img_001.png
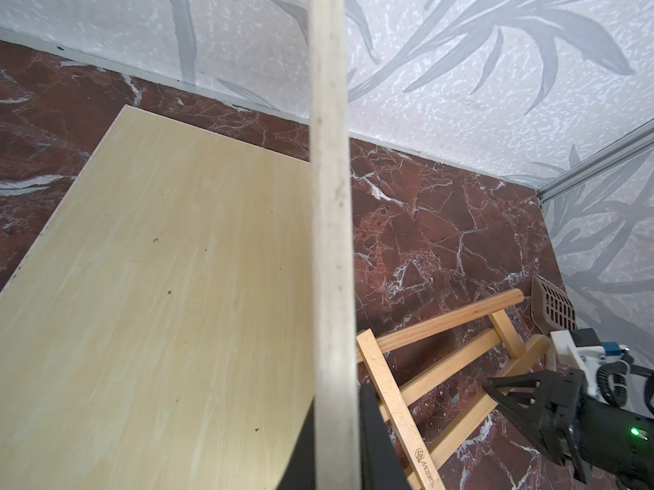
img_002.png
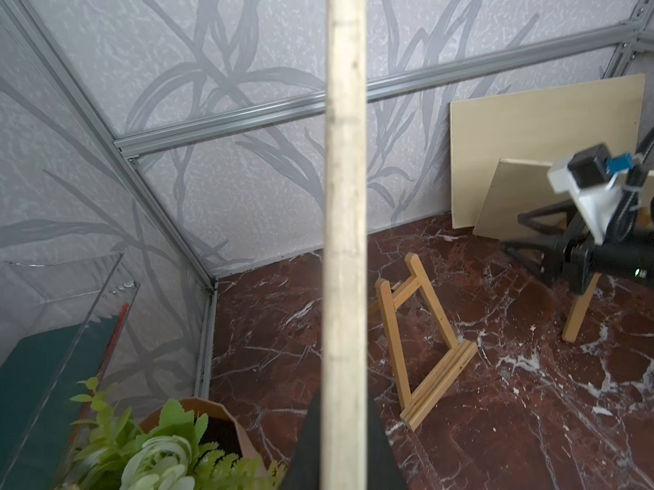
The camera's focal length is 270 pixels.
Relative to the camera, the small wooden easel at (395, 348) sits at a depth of four hundred thirty-nine millimetres.
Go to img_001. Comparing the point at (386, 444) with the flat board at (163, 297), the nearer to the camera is the point at (386, 444).
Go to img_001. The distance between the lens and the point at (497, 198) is five hundred eighty millimetres.
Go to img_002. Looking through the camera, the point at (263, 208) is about seven hundred fifty millimetres away.
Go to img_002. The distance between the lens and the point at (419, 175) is seven hundred eighty-nine millimetres.
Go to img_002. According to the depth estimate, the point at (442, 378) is five hundred twelve millimetres from the camera.
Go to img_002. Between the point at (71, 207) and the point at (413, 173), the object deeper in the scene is the point at (413, 173).
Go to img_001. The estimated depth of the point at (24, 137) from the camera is three hundred thirty-eight millimetres.
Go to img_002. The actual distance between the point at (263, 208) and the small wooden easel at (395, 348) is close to four hundred eighty-seven millimetres.
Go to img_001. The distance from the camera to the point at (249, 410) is two hundred ninety millimetres.
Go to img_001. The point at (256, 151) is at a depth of four hundred twenty-four millimetres.
